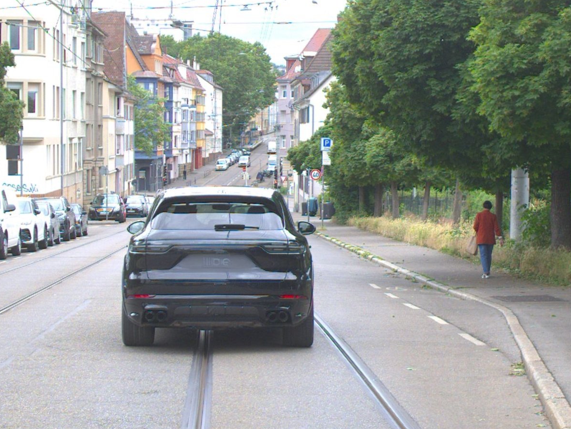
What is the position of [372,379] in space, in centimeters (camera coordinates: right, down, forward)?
(79, 148, 1491)

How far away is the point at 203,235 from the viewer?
1597cm

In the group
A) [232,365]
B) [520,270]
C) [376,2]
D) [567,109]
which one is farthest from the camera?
[520,270]

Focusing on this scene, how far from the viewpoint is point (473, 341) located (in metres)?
18.8

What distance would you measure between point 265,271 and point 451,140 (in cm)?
1818

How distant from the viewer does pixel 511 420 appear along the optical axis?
12.1 metres

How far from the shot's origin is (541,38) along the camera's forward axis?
2426 centimetres

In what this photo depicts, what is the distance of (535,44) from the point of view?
81.3 feet

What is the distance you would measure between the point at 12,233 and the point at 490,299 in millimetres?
18702

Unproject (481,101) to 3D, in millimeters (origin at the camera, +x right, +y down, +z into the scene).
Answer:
(3505, -2005, 29533)

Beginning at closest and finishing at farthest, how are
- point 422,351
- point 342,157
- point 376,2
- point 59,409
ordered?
point 59,409 < point 422,351 < point 376,2 < point 342,157

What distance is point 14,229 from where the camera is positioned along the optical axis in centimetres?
4266

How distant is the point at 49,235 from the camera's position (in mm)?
48504

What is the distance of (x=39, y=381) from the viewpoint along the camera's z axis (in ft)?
46.3

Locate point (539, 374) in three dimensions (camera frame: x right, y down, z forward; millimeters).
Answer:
(2331, 1465, 15197)

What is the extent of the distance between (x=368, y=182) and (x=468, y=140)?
38512 millimetres

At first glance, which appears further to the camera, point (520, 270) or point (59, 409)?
point (520, 270)

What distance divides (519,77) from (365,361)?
9584mm

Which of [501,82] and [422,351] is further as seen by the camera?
[501,82]

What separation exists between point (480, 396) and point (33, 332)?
7.34 meters

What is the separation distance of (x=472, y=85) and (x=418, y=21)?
60.5 inches

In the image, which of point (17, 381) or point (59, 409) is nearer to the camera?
point (59, 409)

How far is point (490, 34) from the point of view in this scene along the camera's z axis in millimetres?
26233
